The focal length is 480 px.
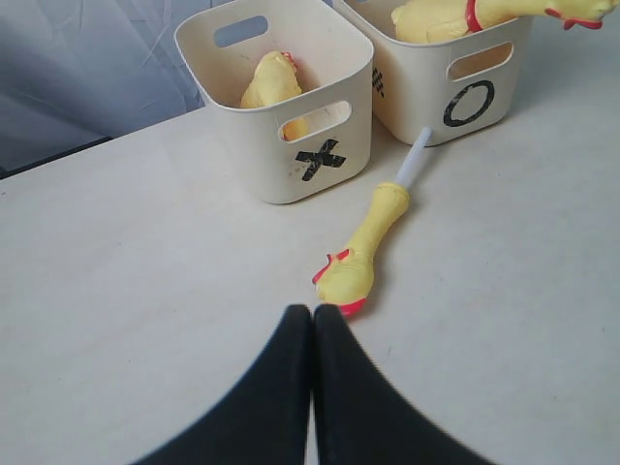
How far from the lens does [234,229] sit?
1.772ft

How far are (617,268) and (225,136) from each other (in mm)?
400

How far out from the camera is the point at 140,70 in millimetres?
812

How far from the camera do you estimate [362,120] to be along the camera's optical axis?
510 mm

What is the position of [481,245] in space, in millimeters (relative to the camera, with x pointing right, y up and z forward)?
(173, -35, 479)

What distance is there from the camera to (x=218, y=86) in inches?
25.76

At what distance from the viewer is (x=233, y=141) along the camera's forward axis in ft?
1.609

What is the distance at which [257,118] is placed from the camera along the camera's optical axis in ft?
1.461

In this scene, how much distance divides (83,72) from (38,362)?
1.689ft

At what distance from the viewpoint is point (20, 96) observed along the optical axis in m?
0.858

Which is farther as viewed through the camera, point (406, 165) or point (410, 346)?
point (406, 165)

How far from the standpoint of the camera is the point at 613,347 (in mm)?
393

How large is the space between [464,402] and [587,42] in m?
0.572

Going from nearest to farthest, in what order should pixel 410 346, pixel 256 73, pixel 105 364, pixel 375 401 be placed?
pixel 375 401 → pixel 410 346 → pixel 105 364 → pixel 256 73

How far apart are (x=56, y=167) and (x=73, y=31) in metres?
0.225

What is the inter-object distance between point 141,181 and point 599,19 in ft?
1.730

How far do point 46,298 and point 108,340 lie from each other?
10.0 centimetres

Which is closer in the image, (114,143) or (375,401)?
(375,401)

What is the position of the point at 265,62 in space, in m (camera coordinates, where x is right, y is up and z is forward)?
(-0.055, 0.192, 0.619)

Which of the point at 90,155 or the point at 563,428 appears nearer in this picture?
the point at 563,428

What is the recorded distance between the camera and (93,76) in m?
0.803

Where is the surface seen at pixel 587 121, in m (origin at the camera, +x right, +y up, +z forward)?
(0.336, 0.107, 0.580)

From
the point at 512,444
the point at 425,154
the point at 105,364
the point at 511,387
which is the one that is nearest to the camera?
the point at 512,444
